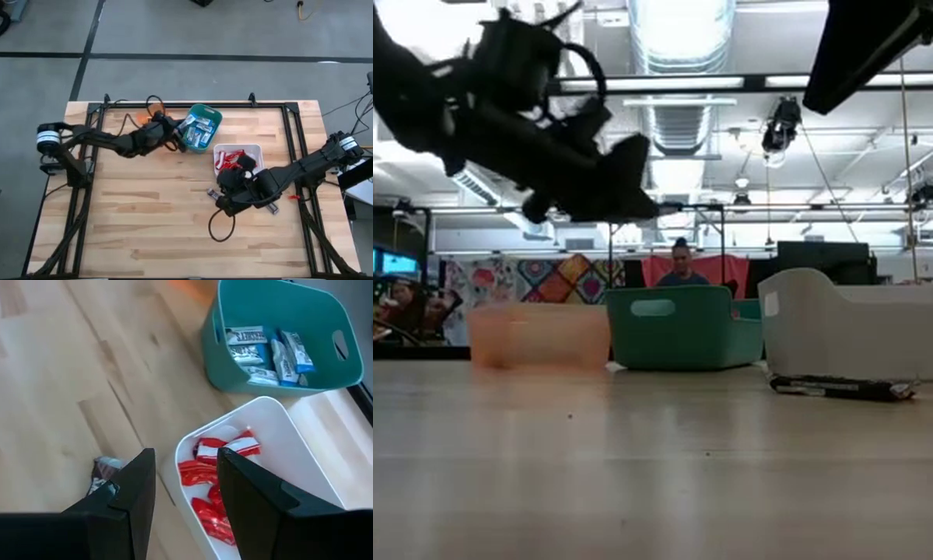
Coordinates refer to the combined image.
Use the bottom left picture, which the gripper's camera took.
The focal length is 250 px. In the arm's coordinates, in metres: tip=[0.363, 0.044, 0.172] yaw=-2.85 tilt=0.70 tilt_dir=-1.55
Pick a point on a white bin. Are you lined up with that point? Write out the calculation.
White bin: at (263, 419)
Going straight down, the gripper lands at: (140, 484)
Gap right in the picture ≈ 0.134 m
Gap up in the picture ≈ 0.073 m
Picture right, in the arm's axes = (cos(yaw), sin(yaw)) = (cos(-2.85), sin(-2.85)) = (-0.958, -0.287)
Picture up, in the arm's axes = (-sin(yaw), cos(yaw)) = (0.287, -0.958)
Move = gap right × picture right + gap up × picture up = 0.134 × (-0.958, -0.287) + 0.073 × (0.287, -0.958) = (-0.107, -0.108) m
Target = tip + move = (0.363, 0.044) + (-0.107, -0.108) = (0.256, -0.064) m
Distance to move = √((-0.107)² + (-0.108)²) = 0.152 m
Lined up (within 0.02 m)? 0.152 ≥ 0.02, so no
